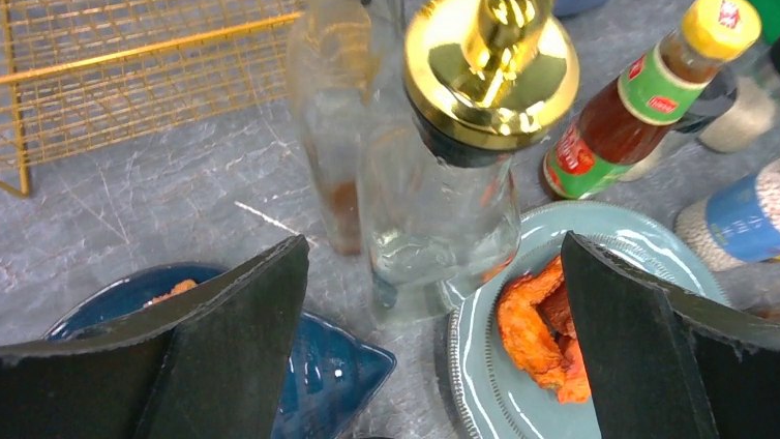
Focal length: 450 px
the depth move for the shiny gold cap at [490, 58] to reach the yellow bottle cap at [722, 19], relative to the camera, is farther
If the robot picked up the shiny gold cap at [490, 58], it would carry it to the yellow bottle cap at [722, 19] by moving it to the right in the frame.
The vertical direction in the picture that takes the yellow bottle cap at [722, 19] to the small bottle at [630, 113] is down.
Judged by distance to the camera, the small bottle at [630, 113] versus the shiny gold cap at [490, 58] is farther.
